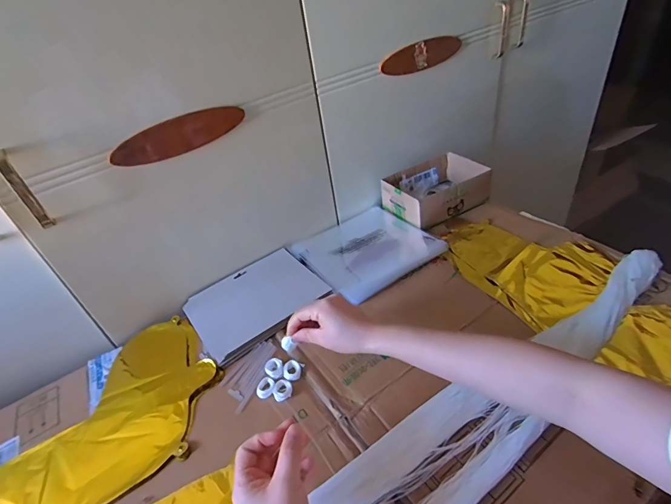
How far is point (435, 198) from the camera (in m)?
0.739
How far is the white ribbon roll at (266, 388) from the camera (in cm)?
49.3
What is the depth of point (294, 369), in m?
0.507
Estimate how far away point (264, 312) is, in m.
0.625
